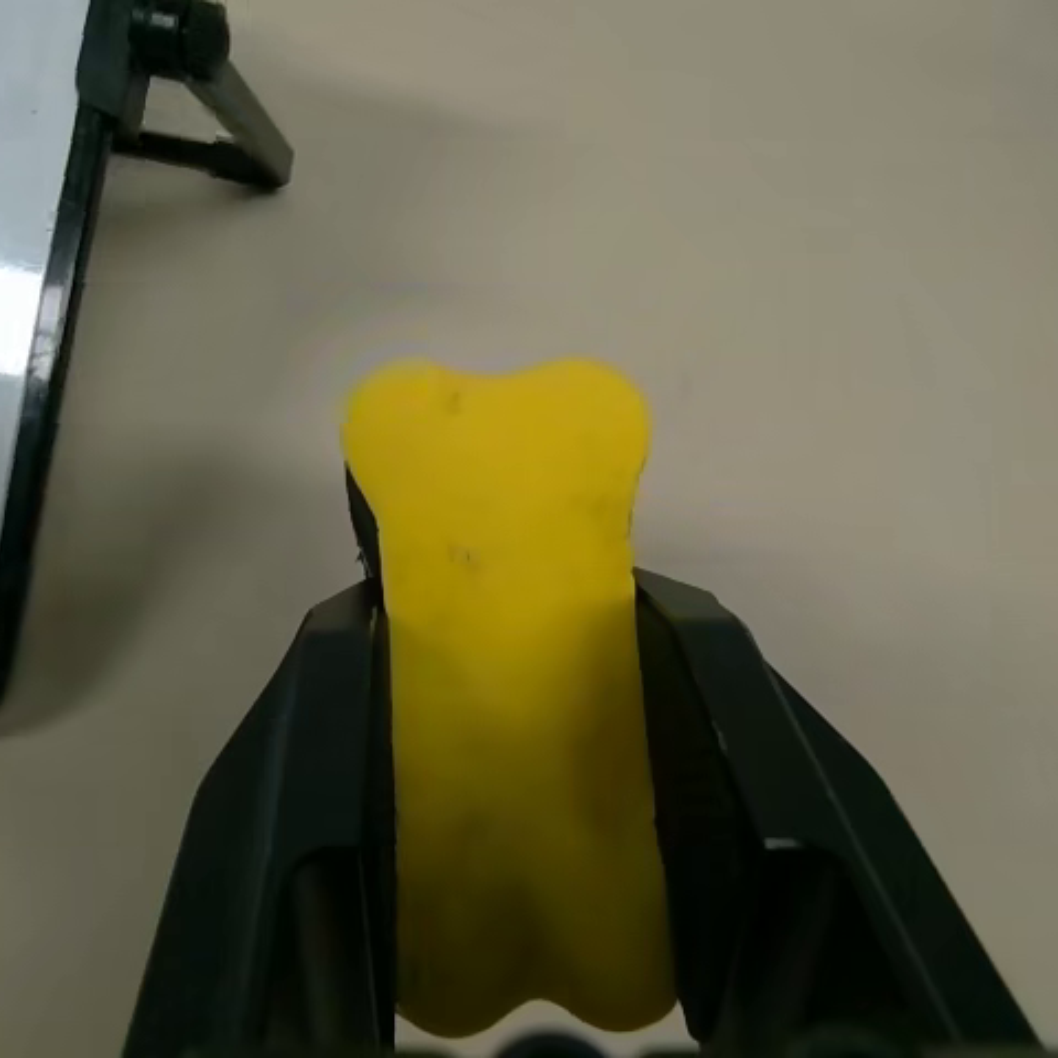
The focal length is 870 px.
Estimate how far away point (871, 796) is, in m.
0.07
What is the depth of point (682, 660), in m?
0.07
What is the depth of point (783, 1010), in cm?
6.4
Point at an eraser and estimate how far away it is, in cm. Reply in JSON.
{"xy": [512, 684], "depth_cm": 8.1}
